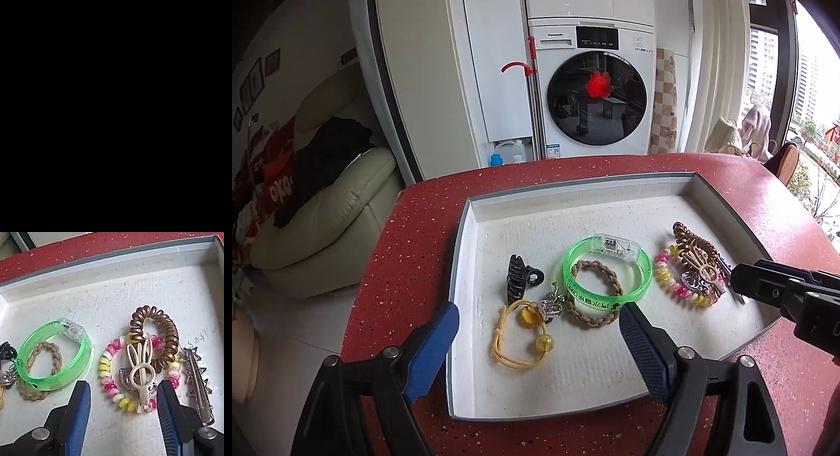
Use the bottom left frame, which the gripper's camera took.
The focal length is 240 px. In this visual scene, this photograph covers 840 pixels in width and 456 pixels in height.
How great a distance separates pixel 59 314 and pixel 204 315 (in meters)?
0.155

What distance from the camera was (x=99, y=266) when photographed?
0.260 metres

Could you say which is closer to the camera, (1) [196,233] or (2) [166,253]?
(2) [166,253]

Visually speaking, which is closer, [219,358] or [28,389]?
[219,358]

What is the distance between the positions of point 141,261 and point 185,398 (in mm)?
152

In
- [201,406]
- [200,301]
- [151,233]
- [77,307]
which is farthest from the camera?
[151,233]

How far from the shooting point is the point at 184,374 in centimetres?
17.7

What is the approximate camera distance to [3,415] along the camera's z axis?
0.709 ft

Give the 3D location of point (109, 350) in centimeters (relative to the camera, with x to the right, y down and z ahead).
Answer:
(-0.3, 0.5, 20.6)

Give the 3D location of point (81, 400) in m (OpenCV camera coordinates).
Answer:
(-0.014, 0.026, 0.107)

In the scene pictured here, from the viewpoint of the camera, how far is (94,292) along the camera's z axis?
26.8cm

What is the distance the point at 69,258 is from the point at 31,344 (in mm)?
168

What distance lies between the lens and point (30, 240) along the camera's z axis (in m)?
0.974

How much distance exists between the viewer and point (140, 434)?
16.5 cm

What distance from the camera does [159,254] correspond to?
23.8 centimetres

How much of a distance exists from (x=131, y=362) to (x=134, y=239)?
0.209m

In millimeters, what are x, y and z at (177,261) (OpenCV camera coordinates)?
(70, -87, 241)

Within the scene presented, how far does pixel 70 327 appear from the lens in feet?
0.744

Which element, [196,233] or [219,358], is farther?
[196,233]

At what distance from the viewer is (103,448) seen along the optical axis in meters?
0.169

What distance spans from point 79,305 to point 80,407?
17.7 centimetres

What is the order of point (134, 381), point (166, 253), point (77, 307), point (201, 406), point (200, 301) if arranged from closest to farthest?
point (201, 406) → point (134, 381) → point (200, 301) → point (166, 253) → point (77, 307)

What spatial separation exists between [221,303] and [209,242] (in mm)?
67
